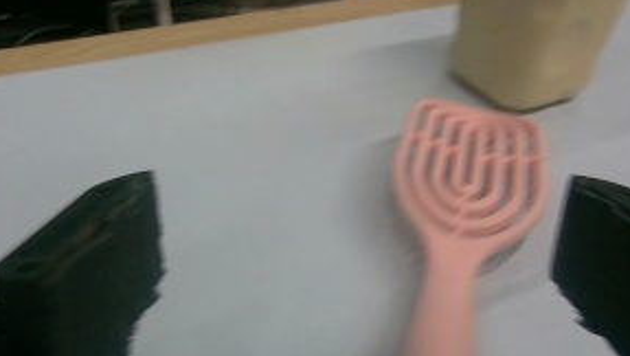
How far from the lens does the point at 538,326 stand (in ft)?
0.673

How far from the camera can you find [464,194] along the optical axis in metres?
0.225

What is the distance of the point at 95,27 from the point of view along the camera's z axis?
1585 mm

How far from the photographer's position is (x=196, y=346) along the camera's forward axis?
19.2 centimetres

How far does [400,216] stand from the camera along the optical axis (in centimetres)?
25.3

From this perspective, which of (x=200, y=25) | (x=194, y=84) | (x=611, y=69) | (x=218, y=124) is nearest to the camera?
(x=218, y=124)

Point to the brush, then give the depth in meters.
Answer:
(462, 205), 0.220 meters

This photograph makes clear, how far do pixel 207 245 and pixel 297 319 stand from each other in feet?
0.199

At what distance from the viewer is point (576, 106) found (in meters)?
0.346

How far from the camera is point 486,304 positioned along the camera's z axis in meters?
0.212

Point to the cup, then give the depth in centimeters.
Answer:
[545, 7], 28.2 centimeters

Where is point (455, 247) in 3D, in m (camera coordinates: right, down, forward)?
(0.060, 0.030, 0.204)

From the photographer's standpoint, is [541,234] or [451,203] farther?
[541,234]

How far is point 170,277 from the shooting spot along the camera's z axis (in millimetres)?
217

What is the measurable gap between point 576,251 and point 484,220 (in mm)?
129

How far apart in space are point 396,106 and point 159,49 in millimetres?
230

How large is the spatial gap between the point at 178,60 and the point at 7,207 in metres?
0.176

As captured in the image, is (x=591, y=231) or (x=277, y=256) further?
(x=277, y=256)

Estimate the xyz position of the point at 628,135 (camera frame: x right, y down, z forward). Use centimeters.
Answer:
(21.2, -2.9, 32.1)
